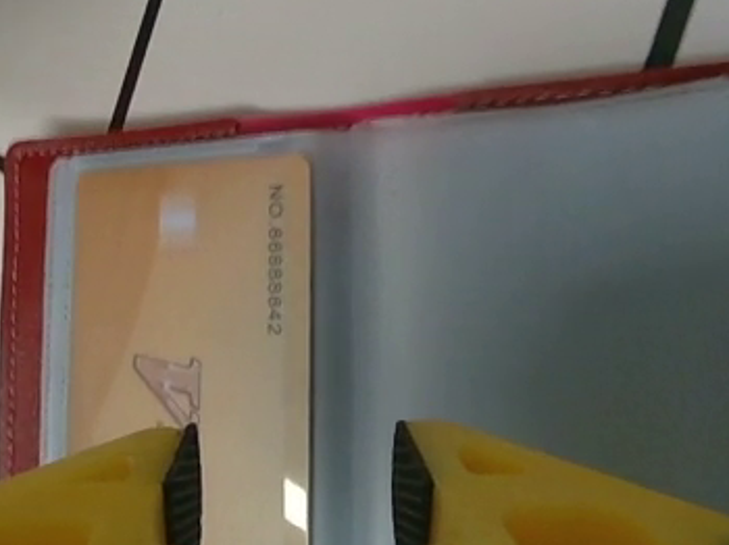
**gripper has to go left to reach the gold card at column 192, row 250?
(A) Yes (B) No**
A

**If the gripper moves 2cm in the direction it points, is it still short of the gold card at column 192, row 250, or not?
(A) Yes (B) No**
A

